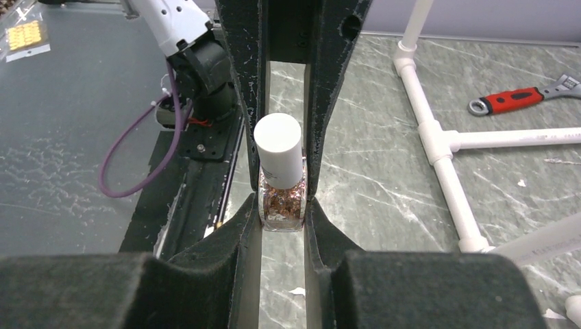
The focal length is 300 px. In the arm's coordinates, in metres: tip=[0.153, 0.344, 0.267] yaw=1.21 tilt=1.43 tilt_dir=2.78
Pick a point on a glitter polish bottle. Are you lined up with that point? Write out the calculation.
Glitter polish bottle: at (277, 130)
Spot straight below the gripper: (284, 200)
Offset right in the picture: about 0.000 m
Offset up in the picture: about -0.003 m
Picture right, in the arm's axes = (cos(yaw), sin(yaw)) = (cos(1.21), sin(1.21)) = (0.353, 0.936)
Picture up, in the arm's axes = (-sin(yaw), cos(yaw)) = (-0.936, 0.353)
Move = offset right * picture right + offset up * picture up = 0.000 * (0.353, 0.936) + (-0.003) * (-0.936, 0.353) = (0.003, -0.001) m
Target = tip + move = (0.153, 0.344) + (0.003, -0.001) = (0.156, 0.343) m
Length of the move = sqrt(0.003^2 + (-0.001)^2) = 0.003 m
Lined up (within 0.02 m)? 0.003 < 0.02, so yes
